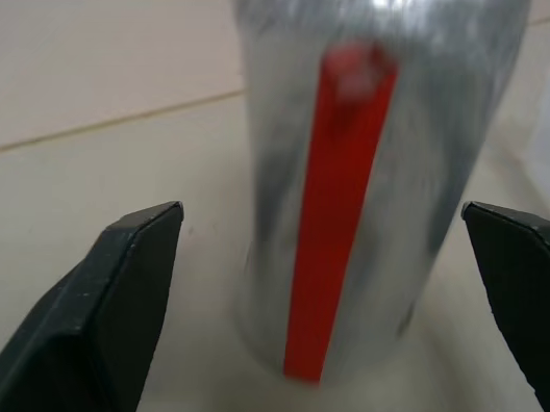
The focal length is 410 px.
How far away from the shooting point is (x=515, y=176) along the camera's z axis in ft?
0.547

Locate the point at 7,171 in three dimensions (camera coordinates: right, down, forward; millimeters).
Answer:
(-99, -13, 153)

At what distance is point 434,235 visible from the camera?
79mm

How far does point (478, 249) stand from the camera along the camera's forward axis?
0.092m

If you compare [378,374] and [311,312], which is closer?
[311,312]

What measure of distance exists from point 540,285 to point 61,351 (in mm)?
79

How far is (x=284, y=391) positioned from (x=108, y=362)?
4.7 cm

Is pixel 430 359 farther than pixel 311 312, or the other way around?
pixel 430 359

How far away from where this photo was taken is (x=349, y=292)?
80mm

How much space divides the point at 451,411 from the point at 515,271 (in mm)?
40

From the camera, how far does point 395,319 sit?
97mm

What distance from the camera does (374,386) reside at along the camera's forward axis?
9.9cm

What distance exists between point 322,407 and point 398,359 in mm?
24

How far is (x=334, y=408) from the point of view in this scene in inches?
3.73

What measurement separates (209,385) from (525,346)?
65 mm

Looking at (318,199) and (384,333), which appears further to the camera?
(384,333)

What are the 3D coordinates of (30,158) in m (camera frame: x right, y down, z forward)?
(-0.094, -0.018, 0.159)

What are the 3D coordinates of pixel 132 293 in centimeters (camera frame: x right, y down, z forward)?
(-2.4, 1.5, 7.1)

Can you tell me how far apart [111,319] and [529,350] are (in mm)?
71

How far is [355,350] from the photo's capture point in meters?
0.097

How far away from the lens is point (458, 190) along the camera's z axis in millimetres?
78
